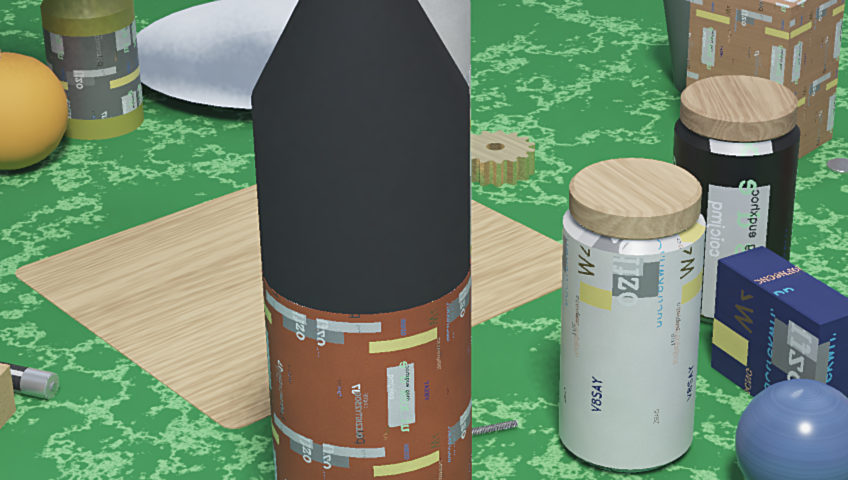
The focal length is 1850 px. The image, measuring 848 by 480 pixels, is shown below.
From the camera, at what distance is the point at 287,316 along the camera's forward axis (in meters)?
0.756

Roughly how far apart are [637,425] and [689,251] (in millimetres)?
92

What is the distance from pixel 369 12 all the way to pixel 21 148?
555 millimetres

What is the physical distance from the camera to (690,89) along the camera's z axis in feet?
3.322

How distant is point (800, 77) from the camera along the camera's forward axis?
3.930ft

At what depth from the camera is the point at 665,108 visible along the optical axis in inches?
51.63

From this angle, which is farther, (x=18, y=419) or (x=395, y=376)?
(x=18, y=419)

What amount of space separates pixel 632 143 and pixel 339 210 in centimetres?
56.9

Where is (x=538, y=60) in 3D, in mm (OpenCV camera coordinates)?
(86, -135, 1397)

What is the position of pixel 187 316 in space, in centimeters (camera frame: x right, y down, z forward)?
(-13.5, 4.4, 105.5)

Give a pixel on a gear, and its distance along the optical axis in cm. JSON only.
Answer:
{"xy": [501, 158], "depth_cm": 120.0}

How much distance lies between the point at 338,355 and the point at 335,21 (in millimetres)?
137

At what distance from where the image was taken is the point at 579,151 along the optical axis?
1.249 meters

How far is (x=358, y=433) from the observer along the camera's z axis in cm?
76.6

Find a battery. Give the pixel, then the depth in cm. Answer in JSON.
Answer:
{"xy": [33, 381], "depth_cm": 97.3}

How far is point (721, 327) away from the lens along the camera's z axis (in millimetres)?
978

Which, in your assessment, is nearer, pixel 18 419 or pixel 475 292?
pixel 18 419

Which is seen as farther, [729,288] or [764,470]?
[729,288]

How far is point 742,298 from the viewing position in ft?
3.135
